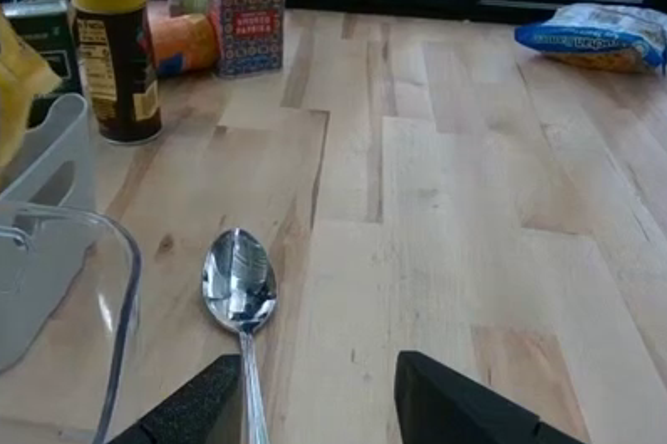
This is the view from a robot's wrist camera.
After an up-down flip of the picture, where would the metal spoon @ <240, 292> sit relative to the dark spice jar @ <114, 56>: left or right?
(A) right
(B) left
A
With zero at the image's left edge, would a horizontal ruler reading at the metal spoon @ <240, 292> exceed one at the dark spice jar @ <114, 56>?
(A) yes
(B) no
A
